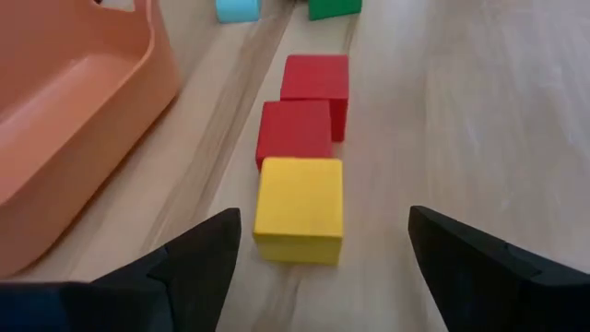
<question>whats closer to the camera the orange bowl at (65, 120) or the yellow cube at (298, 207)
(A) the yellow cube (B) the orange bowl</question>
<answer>(A)</answer>
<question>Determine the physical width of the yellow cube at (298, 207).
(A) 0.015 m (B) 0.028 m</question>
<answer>(B)</answer>
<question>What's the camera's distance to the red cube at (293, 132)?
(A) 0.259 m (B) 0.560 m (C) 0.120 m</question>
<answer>(C)</answer>
